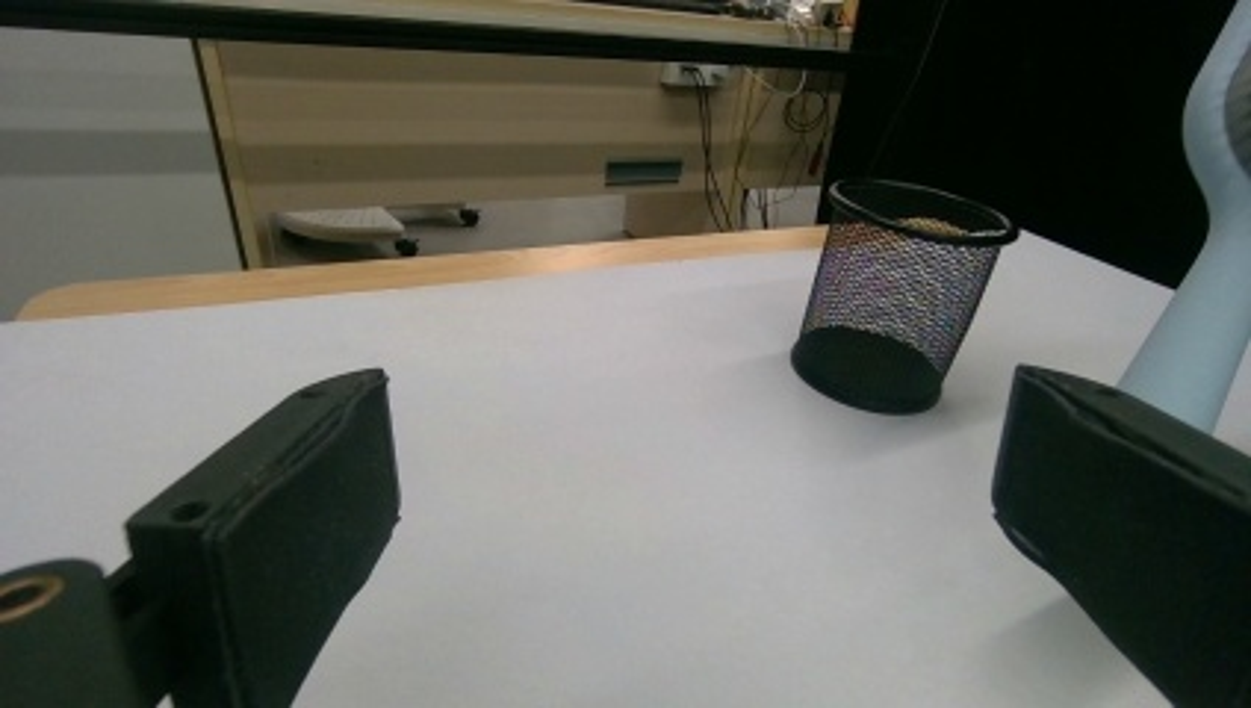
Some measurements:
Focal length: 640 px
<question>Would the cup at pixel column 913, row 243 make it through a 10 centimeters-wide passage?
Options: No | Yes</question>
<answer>Yes</answer>
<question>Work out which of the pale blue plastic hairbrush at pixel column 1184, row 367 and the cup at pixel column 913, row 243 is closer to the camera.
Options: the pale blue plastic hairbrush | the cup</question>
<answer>the pale blue plastic hairbrush</answer>
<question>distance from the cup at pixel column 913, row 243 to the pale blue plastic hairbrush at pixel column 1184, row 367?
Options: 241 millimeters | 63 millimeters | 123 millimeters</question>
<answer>123 millimeters</answer>
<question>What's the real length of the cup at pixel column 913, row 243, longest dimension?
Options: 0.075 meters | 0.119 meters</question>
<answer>0.119 meters</answer>
